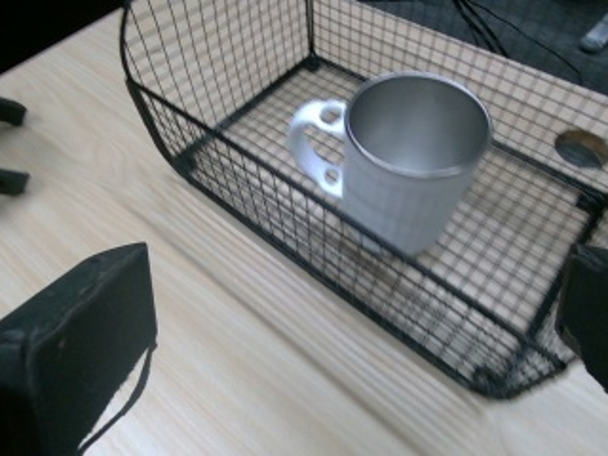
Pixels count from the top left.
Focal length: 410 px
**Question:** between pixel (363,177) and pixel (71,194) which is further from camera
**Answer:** Pixel (71,194).

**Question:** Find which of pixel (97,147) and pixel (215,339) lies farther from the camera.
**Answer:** Pixel (97,147).

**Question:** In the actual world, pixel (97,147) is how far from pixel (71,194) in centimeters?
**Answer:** 5.7 cm.

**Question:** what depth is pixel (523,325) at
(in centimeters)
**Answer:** 28.0 cm.

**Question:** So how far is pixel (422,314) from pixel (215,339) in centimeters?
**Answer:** 14.7 cm.

